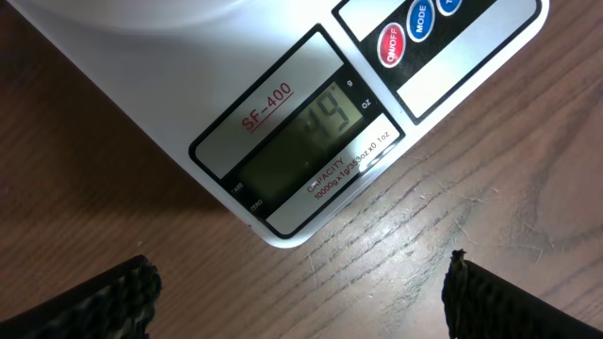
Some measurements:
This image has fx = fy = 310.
I'm curious how wide the display at x=304, y=145 is.
(A) 21 mm
(B) 55 mm
(C) 34 mm
(D) 89 mm
(A)
Need the display at x=304, y=145's length.
(A) 52 mm
(B) 77 mm
(A)
